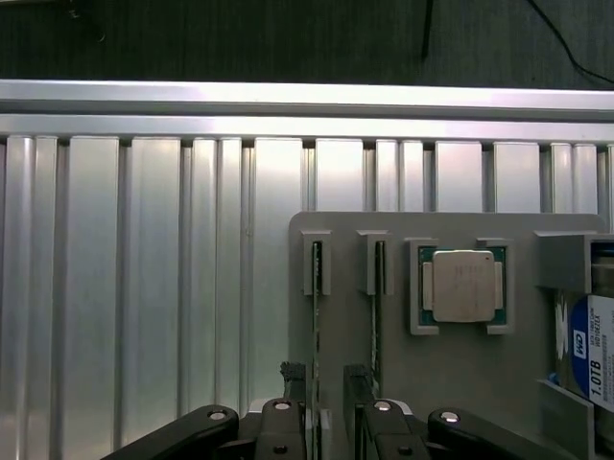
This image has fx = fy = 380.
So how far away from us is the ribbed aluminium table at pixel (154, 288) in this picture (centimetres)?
24.1 centimetres
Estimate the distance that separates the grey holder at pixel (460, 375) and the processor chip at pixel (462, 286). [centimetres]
5.9 centimetres
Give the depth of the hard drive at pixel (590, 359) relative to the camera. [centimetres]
20.7 centimetres
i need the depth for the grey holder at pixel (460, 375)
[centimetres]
23.7 centimetres
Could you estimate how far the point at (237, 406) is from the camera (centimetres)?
24.0 centimetres
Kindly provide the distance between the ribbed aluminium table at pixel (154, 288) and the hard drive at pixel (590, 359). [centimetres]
25.9 centimetres
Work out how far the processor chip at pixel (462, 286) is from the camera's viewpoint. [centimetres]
22.6 centimetres
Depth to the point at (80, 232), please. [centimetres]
24.1 centimetres
